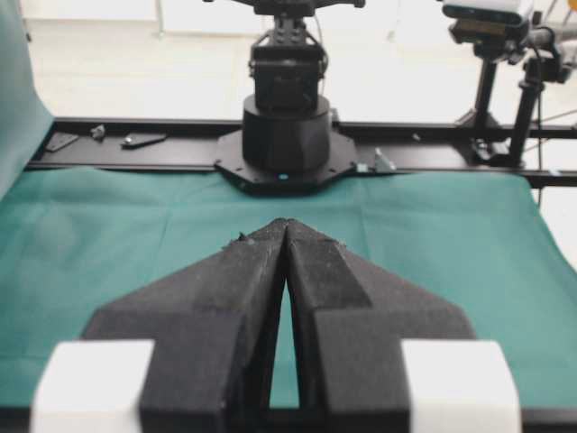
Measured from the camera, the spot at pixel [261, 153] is 67.6 cm away.
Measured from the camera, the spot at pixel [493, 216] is 64.5 cm away.
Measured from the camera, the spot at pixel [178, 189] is 66.0 cm away.
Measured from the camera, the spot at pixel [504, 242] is 60.7 cm away.
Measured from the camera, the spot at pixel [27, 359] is 43.8 cm away.
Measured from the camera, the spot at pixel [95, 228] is 58.6 cm away.
